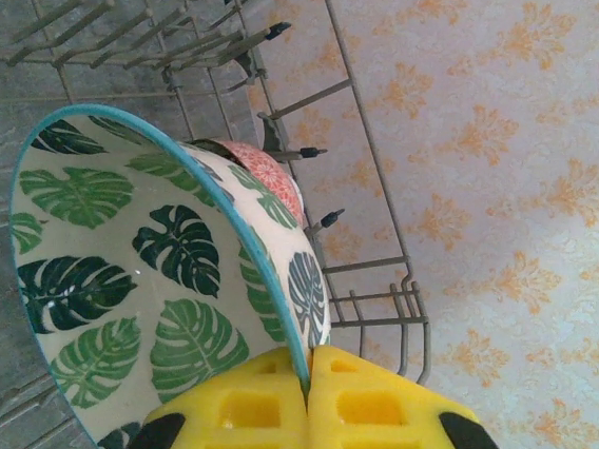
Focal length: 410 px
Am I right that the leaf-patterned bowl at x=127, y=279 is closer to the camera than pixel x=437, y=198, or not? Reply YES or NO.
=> YES.
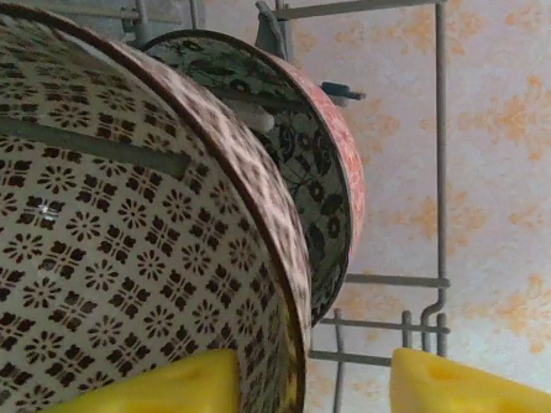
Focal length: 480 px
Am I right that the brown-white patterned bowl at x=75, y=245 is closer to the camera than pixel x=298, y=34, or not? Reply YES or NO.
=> YES.
